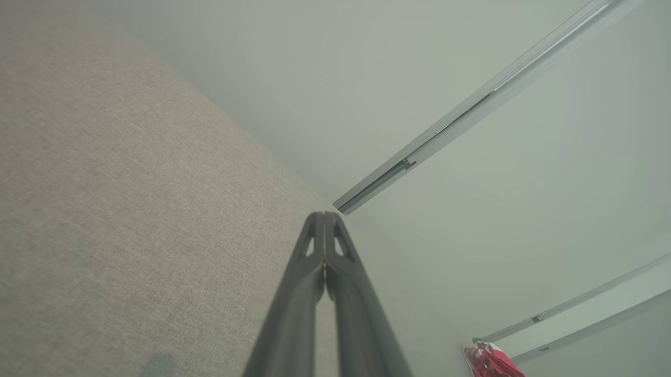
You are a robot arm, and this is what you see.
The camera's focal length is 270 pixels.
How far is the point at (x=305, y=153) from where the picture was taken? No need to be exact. 73 centimeters
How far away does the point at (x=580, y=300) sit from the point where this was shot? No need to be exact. 110 centimeters
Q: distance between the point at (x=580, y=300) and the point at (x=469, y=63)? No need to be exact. 113 centimeters
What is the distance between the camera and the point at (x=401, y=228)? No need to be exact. 89 centimeters
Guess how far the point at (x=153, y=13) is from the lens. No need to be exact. 55 centimeters
